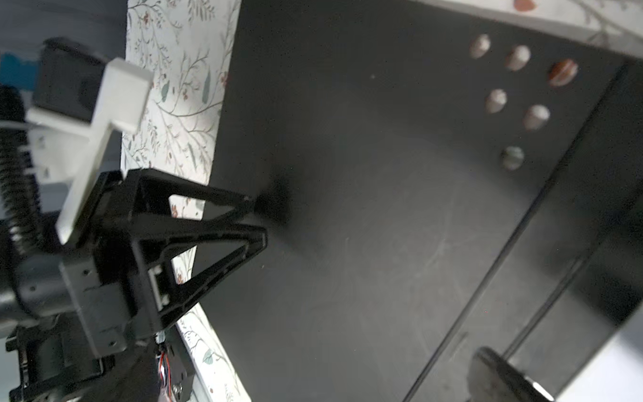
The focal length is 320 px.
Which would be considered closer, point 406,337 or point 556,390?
point 556,390

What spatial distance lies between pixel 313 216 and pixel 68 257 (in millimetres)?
128

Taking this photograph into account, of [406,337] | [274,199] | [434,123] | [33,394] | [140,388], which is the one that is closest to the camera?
[140,388]

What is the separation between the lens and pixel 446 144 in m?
0.14

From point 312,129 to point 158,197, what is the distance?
118 millimetres

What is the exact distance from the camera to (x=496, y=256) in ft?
0.42

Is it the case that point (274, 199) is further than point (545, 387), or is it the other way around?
point (274, 199)

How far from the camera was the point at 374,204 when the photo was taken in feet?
0.55

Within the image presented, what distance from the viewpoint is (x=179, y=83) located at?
0.34 m

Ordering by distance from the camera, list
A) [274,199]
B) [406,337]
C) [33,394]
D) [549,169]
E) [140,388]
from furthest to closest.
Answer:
[33,394] > [274,199] > [406,337] > [549,169] > [140,388]

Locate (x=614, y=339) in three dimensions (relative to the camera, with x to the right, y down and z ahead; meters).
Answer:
(0.094, 0.041, 0.107)

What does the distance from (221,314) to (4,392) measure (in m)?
0.22

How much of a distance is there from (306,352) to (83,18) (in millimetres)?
553

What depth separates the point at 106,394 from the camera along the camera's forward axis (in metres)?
0.07

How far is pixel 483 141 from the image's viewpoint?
0.13 meters

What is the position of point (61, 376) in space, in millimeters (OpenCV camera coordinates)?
(-269, 169, 334)

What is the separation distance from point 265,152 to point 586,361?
0.20 m

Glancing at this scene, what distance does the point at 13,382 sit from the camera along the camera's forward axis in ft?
1.04

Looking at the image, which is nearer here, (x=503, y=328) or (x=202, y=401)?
(x=503, y=328)

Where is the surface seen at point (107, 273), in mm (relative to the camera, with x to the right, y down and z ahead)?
(-111, 35, 165)

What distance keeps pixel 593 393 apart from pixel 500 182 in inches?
2.84

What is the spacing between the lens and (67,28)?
45.7 centimetres

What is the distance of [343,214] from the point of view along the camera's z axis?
0.18 meters
